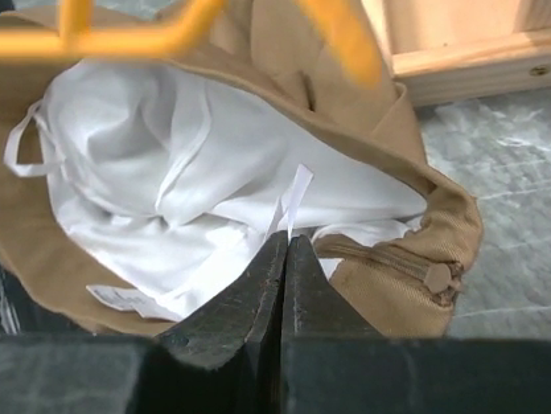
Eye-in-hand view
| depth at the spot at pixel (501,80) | 13.0 inches. |
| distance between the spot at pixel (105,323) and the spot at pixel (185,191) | 3.4 inches. |
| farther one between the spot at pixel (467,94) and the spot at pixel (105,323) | The spot at pixel (467,94). |
